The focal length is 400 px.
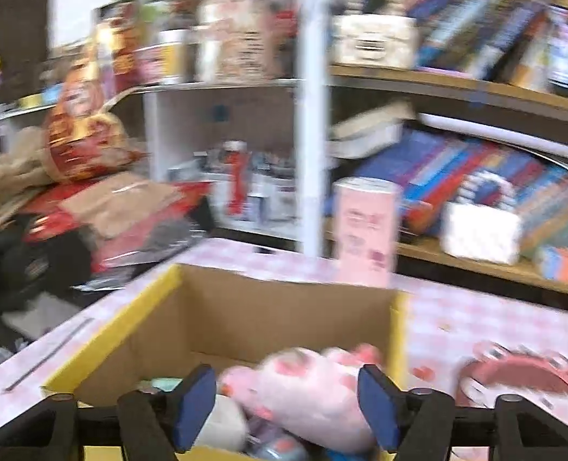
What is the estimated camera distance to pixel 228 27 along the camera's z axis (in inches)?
24.60

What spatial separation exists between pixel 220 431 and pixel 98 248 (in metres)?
0.468

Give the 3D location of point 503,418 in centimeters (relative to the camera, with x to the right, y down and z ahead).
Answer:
(4.8, 4.0, 7.2)

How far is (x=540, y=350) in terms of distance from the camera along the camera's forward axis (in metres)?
0.456

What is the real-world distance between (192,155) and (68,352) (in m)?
0.661

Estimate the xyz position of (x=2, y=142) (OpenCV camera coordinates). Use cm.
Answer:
(-141.9, -49.1, 167.5)

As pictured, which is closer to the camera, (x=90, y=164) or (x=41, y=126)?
(x=90, y=164)

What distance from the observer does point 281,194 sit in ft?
2.878

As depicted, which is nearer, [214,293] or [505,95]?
[214,293]

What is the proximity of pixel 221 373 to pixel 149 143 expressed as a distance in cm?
66.2

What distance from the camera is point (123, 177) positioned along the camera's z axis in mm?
900

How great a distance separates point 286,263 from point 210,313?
283 mm

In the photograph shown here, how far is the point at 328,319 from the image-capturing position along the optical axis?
1.303ft

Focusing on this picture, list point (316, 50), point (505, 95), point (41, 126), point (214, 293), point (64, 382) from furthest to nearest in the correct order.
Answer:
1. point (41, 126)
2. point (316, 50)
3. point (505, 95)
4. point (214, 293)
5. point (64, 382)

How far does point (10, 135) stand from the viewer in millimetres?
1210

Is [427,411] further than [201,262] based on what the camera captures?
No

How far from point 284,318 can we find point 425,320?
9.36 inches

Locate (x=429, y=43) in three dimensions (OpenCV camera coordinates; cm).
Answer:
(23.4, -31.2, 58.6)

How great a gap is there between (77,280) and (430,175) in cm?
62.4

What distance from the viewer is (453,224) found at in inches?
24.31

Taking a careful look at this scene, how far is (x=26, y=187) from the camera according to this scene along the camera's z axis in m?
0.925

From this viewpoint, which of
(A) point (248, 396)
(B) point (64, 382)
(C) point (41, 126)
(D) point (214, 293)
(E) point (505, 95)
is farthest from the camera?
(C) point (41, 126)

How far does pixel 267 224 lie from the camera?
86.4 cm
